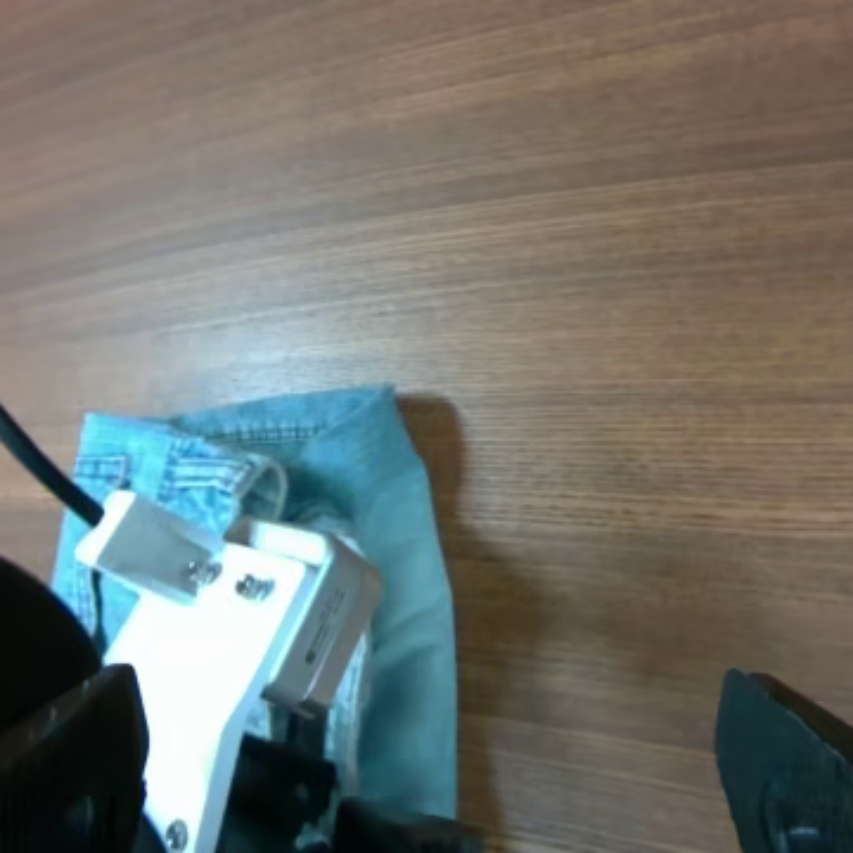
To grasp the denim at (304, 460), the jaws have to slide left.
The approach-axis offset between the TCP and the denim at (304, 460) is 0.239 m.
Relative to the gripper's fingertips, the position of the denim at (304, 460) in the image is higher.
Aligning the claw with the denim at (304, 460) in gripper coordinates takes 0.066 m left and 0.089 m down.
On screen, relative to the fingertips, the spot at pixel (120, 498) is higher.
